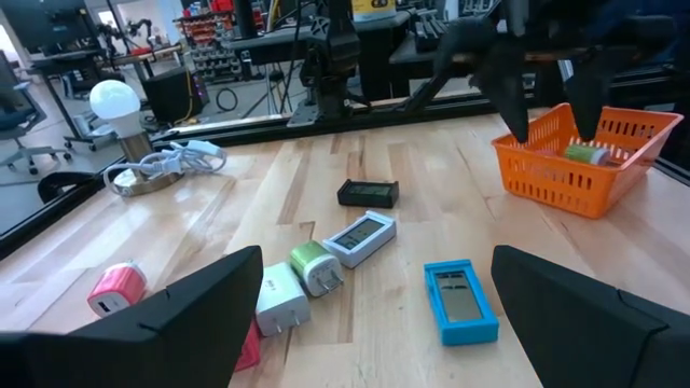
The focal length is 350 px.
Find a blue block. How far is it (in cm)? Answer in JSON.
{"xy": [475, 330], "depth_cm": 21.1}
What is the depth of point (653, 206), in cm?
31.1
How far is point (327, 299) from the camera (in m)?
0.27
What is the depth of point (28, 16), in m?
3.15
